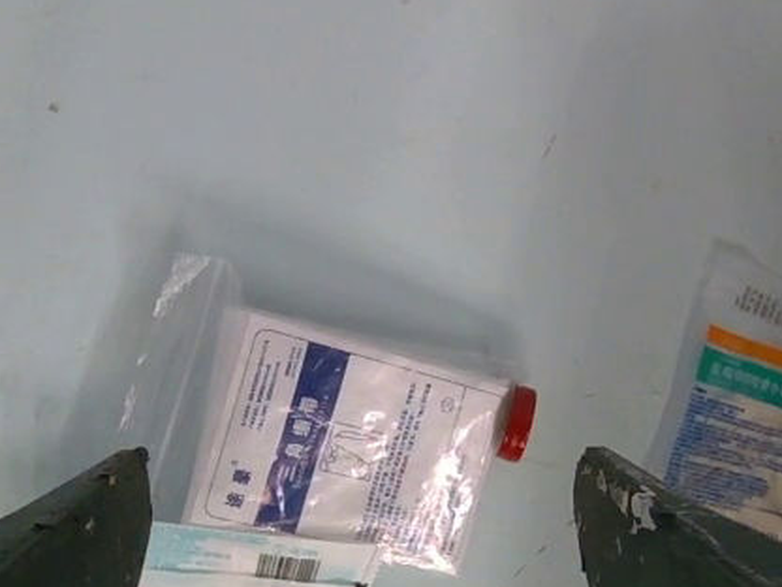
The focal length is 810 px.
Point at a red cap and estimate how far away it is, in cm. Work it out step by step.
Location: (523, 397)
Opposite edges: (508, 460), (527, 386)
Span in the image = √((527 - 508)² + (460 - 386)²) = 76 px
Actual span ≈ 2.6 cm
Distance from the camera = focal length × actual span / span in the image = 810 × 2.6 / 76 = 27.7 cm
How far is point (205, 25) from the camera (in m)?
0.25
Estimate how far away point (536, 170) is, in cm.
28.1
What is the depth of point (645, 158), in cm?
29.0
